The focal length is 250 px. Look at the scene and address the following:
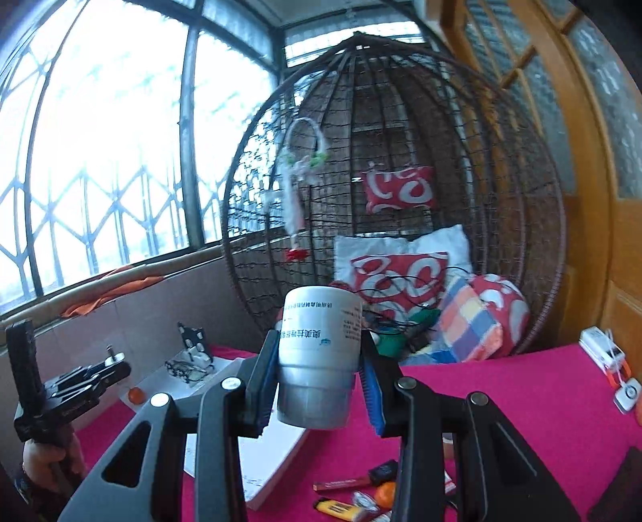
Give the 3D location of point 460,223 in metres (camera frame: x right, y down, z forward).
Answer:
(0.606, -0.201, 0.916)

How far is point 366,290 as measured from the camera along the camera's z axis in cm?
90.5

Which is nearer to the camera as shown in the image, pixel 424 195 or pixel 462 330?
pixel 462 330

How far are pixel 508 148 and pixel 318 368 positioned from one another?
2.820ft

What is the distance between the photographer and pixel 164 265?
648mm

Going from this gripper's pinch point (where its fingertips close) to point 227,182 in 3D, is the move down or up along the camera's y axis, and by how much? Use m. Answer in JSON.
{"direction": "up", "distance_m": 0.293}

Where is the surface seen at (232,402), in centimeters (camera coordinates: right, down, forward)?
(-2.7, 4.2, 6.7)

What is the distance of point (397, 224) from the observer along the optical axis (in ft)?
3.560

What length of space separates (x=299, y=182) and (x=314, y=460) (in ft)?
2.406

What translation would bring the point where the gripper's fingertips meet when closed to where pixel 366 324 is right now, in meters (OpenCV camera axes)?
(0.157, 0.140, 0.668)

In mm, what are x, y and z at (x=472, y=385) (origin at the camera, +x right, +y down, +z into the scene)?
(304, 227, 381)

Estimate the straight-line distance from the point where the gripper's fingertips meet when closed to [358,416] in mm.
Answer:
352

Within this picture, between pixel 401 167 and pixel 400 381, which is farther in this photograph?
pixel 401 167

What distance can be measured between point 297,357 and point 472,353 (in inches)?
21.35

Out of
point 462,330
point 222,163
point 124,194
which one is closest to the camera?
point 462,330

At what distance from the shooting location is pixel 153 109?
2.206 feet

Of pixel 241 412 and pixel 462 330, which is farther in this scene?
pixel 462 330

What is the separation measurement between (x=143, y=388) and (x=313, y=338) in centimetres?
65.3

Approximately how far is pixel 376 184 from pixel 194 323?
87.0 cm

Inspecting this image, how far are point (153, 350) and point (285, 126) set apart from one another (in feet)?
2.676

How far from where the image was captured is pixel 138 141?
25.64 inches

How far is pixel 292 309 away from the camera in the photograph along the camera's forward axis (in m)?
0.102

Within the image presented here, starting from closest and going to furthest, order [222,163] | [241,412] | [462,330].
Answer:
[241,412]
[462,330]
[222,163]

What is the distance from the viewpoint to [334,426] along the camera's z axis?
84 millimetres

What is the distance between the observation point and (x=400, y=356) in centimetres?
59.0

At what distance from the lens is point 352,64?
1.919 feet

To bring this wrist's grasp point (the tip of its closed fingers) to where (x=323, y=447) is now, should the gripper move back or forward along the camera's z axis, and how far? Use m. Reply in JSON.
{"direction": "forward", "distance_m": 0.198}
